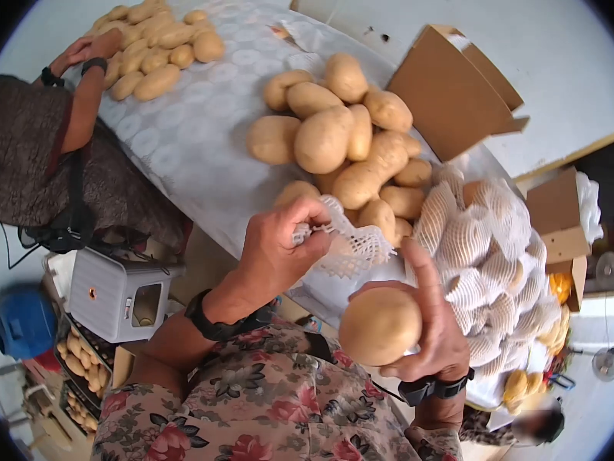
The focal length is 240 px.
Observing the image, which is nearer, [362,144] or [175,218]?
[362,144]

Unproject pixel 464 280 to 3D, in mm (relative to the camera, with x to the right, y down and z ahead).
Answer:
(262, 81, 322)

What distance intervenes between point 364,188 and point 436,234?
0.523ft

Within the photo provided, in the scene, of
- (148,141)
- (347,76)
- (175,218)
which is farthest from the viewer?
(175,218)

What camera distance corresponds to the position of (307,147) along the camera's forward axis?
1.107 feet

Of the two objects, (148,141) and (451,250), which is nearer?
(451,250)

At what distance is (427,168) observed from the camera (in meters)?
0.438

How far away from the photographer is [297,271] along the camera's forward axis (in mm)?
216

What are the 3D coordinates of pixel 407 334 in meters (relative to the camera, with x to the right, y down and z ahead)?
(0.067, 0.069, 0.136)

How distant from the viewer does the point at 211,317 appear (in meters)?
0.218

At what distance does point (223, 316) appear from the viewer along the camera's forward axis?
217mm

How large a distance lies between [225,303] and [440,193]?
15.88 inches

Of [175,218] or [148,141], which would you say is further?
[175,218]

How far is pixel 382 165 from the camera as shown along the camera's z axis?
40.7cm

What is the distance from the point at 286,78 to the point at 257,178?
0.215 meters

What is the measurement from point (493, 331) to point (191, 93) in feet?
2.998

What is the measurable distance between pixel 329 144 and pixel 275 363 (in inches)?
11.98

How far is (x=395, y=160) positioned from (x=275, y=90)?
0.274 metres

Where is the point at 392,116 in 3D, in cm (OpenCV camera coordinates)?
(15.2, -20.7, 37.0)

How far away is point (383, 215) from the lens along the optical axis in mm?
339

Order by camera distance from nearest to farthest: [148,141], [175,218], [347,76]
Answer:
1. [347,76]
2. [148,141]
3. [175,218]

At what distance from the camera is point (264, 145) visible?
0.384m

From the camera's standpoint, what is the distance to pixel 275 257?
200mm
